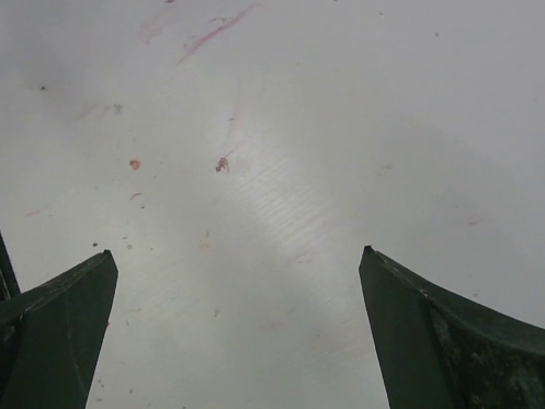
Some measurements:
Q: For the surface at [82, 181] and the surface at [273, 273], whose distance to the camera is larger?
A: the surface at [82, 181]
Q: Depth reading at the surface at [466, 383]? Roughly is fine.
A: 3 inches
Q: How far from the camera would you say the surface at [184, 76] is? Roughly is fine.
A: 18 inches
